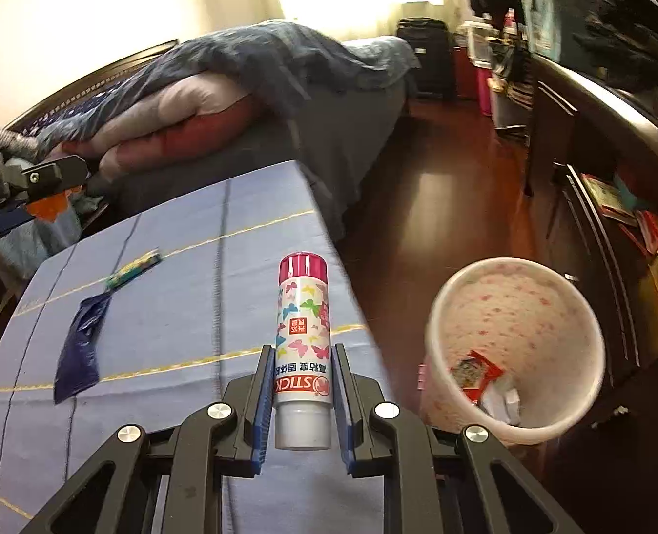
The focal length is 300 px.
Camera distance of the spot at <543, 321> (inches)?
13.0 inches
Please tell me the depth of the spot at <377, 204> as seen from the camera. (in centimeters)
117.9 centimeters
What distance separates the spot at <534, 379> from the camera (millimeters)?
355 millimeters
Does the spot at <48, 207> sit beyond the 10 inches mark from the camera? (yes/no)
no
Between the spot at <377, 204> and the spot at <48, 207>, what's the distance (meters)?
1.147 meters
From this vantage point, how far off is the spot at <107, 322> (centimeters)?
24.9 centimeters
